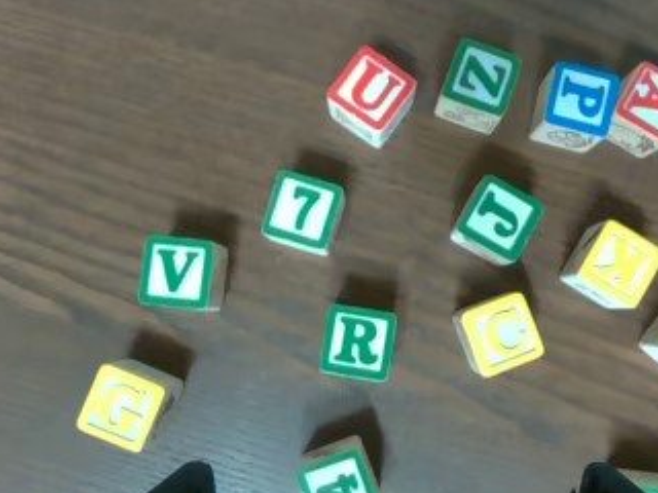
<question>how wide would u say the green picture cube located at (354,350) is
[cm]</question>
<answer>About 2.9 centimetres.</answer>
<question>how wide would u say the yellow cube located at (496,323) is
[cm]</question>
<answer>About 3.2 centimetres.</answer>
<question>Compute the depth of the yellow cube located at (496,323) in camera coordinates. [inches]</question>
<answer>About 11.5 inches.</answer>
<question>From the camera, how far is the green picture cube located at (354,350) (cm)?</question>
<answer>About 28.9 centimetres.</answer>
